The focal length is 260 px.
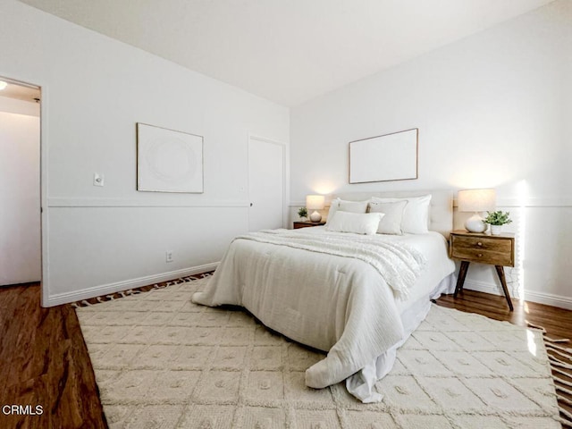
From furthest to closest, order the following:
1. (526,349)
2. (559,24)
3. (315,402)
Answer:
(559,24) > (526,349) > (315,402)

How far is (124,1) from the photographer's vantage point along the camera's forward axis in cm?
225

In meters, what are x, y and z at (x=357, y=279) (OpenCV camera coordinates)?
(0.40, 0.36, 1.43)

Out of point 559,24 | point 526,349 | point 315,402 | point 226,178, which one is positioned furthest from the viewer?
point 226,178

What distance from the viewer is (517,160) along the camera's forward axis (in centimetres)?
255

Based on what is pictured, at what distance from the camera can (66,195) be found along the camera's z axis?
2490 mm

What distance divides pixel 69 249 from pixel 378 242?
9.52 feet

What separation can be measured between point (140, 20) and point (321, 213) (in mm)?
3324

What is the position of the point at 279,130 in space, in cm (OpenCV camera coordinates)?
(-12, -153, 464)

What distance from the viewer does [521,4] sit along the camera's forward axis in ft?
7.73

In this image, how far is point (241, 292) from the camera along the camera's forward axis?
2.19 m

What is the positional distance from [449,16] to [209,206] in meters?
3.42

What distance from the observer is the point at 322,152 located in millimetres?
4332

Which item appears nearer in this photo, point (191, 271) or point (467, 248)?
point (467, 248)

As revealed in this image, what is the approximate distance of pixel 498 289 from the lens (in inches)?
105

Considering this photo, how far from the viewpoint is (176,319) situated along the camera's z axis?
2.10m

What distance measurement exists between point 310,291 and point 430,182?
239 centimetres

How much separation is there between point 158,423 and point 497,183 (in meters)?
3.41

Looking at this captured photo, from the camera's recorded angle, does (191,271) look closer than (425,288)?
No

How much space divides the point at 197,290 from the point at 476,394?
8.08 feet

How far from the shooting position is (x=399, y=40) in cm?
283

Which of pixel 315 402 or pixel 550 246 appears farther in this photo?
pixel 550 246

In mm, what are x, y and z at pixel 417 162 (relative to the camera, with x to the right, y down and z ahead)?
(1669, -662, 3238)
